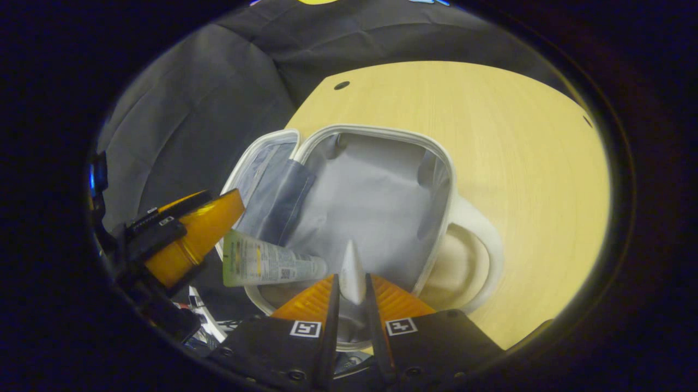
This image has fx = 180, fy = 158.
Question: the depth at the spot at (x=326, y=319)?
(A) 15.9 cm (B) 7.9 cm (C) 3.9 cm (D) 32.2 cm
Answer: B

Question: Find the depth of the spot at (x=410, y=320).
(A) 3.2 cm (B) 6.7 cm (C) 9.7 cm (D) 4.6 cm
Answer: B

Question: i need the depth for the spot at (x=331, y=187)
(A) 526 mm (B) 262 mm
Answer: B

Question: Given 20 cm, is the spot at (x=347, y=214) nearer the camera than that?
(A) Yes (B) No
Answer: B

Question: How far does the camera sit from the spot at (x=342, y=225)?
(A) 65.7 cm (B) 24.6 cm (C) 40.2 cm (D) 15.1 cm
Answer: B

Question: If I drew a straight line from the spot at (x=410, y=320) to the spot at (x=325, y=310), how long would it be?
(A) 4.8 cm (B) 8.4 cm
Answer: A

